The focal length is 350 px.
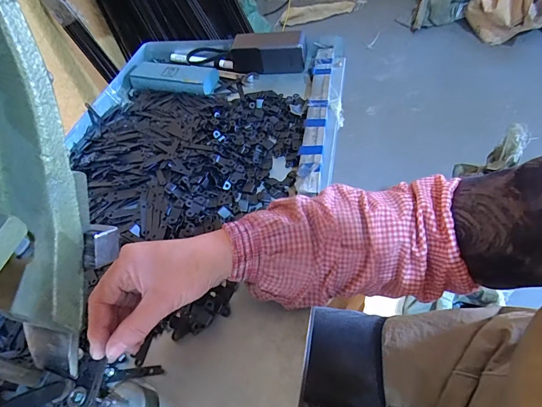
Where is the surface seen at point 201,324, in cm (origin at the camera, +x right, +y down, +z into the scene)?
(-7.2, 12.4, 35.8)

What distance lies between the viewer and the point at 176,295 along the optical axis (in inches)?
11.15

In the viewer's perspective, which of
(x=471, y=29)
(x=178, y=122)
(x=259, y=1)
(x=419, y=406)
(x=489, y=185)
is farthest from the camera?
(x=259, y=1)

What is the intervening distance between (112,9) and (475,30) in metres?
1.948

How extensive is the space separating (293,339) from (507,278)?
20.0 cm

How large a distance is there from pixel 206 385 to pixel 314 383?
0.247 metres

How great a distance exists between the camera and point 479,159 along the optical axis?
1770 mm

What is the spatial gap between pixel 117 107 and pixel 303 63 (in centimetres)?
33.3

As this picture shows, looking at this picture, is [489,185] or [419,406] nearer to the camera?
[489,185]

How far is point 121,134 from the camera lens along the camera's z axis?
1.765 feet

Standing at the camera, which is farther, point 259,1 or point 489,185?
point 259,1

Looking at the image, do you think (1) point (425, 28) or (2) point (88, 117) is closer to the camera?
(2) point (88, 117)

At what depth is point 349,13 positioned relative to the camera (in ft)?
7.534

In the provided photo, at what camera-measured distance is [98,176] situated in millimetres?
482

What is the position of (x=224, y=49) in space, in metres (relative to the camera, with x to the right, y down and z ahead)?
(-0.088, -0.290, 0.656)

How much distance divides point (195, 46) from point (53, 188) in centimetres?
56.9

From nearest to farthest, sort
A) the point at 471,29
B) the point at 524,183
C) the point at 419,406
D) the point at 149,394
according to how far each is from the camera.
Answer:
1. the point at 524,183
2. the point at 149,394
3. the point at 419,406
4. the point at 471,29

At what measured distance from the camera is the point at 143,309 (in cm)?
27.9

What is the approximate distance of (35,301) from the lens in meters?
0.195

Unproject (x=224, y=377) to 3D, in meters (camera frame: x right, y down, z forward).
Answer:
(-0.045, 0.165, 0.330)

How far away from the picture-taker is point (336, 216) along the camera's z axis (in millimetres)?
345

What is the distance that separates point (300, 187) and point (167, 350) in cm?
23.3

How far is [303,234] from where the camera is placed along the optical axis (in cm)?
31.4
